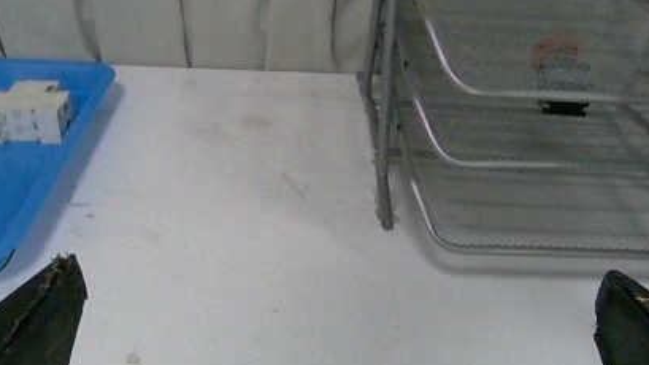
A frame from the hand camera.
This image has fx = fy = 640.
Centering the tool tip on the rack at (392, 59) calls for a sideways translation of 9.1 cm to the right.
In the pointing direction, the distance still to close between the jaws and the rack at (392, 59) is 40.6 cm.
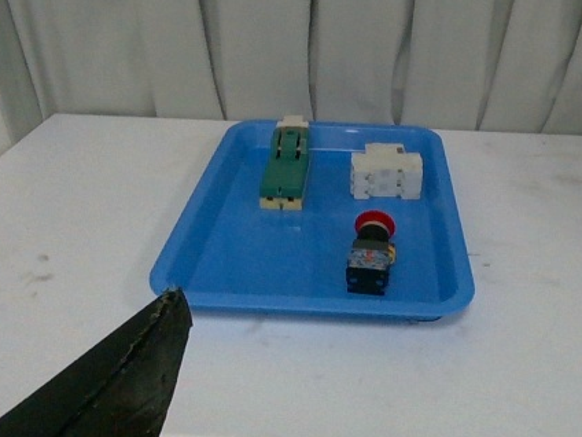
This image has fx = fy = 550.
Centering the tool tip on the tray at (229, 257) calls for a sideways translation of 12.2 cm to the left.
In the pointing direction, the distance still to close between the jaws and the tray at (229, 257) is 33.0 cm.
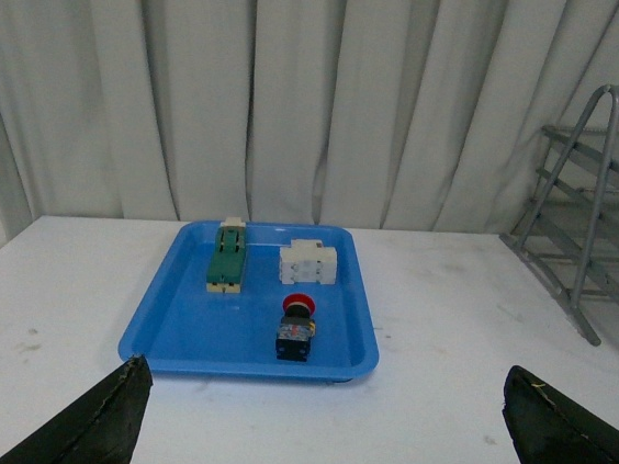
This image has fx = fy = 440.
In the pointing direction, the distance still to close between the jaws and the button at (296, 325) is 30.2 cm.
